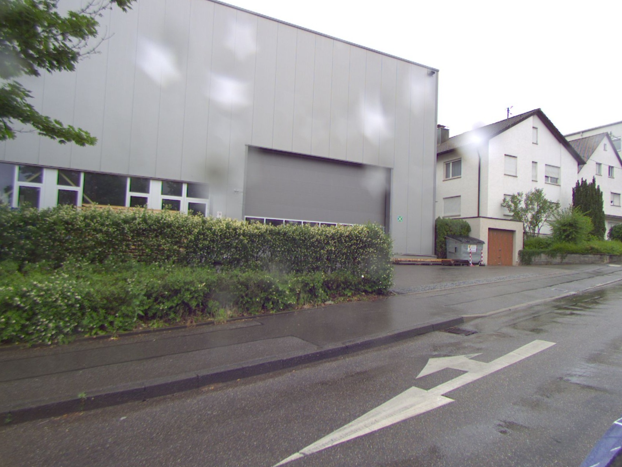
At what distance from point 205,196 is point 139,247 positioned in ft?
32.8

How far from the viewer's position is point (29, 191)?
17109 millimetres

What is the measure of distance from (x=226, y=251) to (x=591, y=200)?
98.7 feet

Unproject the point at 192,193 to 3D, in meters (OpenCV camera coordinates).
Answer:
(-5.06, -1.66, 16.72)

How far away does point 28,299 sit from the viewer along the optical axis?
5.09 m

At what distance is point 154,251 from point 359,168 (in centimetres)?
1464

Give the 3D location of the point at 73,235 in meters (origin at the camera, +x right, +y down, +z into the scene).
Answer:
(-4.12, 0.03, 6.82)

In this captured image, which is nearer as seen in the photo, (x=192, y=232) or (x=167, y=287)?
(x=167, y=287)

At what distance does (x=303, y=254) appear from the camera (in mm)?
8319

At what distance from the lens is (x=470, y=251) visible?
69.9 ft

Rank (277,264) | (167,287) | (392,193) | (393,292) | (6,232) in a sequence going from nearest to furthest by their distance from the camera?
(167,287) < (6,232) < (277,264) < (393,292) < (392,193)

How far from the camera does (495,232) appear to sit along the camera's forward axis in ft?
76.3

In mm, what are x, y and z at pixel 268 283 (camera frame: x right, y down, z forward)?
(-762, 863, 6983)

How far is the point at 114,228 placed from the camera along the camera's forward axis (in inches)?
272

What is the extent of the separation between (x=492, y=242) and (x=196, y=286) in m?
21.2

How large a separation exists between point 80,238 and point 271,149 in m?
12.5

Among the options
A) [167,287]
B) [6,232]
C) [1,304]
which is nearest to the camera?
[1,304]

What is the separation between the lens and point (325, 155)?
19.4 m

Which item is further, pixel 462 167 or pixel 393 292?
pixel 462 167

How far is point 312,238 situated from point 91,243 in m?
4.14

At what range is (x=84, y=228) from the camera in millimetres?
6806

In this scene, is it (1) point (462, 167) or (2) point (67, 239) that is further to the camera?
(1) point (462, 167)

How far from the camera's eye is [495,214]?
2656 centimetres
